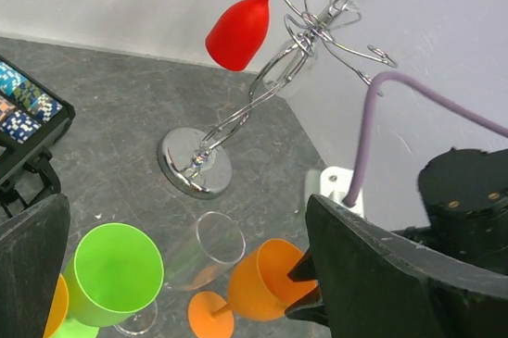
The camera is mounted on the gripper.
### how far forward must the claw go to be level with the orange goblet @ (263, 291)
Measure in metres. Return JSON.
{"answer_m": 0.078}

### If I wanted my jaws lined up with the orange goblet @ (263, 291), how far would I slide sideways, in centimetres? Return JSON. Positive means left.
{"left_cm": -7.5}

